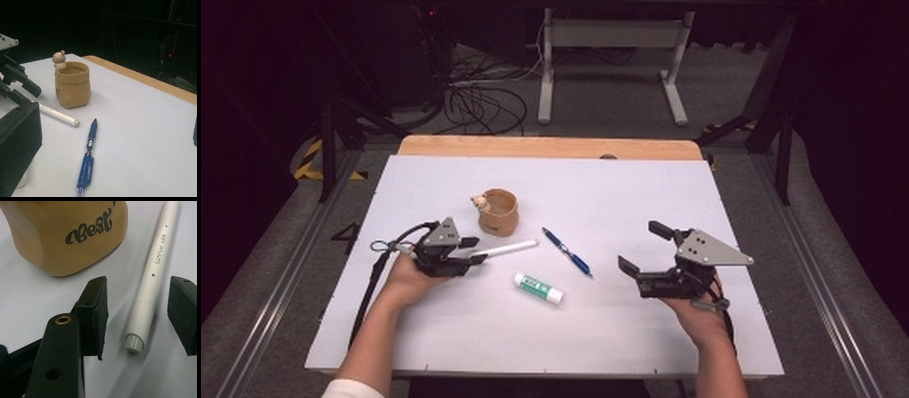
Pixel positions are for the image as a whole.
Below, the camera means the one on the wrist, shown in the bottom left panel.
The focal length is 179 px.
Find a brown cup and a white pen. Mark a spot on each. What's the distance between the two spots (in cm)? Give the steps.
Brown cup: pixel (66, 234), depth ≈ 10.2 cm
White pen: pixel (153, 278), depth ≈ 11.7 cm
Offset across the image ≈ 5.7 cm
Depth offset = 11.7 − 10.2 = 1.5 cm
Distance = √(offset across the image² + depth offset²) = √(5.7² + 1.5²) = 5.9 cm
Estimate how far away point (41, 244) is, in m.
0.102
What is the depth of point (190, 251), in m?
0.136
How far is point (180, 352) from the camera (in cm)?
10.0
